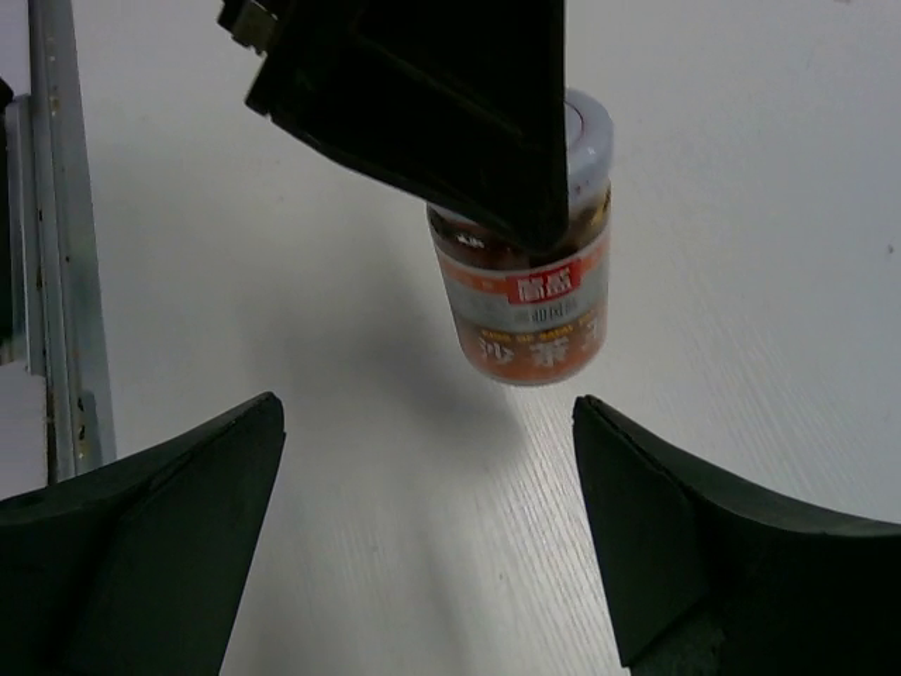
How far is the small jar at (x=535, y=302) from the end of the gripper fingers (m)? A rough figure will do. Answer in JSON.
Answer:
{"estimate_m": 0.06}
